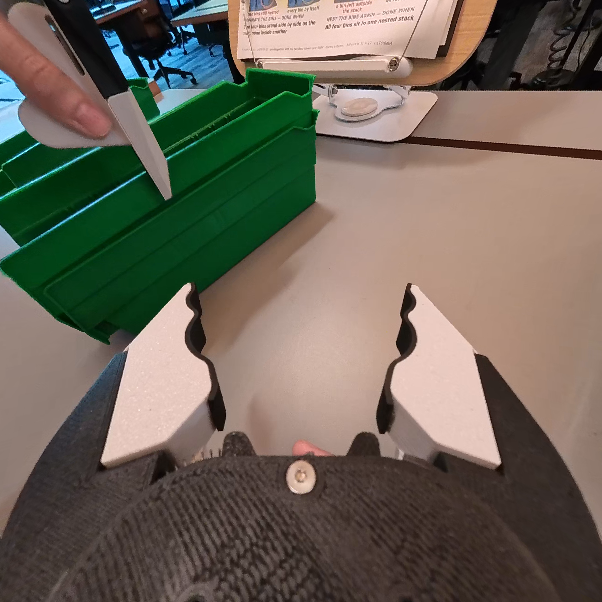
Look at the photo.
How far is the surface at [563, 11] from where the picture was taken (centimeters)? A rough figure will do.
Maybe 213 cm.
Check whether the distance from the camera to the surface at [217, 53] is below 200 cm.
No
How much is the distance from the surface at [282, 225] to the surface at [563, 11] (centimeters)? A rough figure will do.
Roughly 372 cm in a straight line.
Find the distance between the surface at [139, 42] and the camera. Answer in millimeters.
It's about 2595 mm away.
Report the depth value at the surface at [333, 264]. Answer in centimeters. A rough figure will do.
27 cm or so.
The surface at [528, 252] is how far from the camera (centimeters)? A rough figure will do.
Depth: 24 cm.
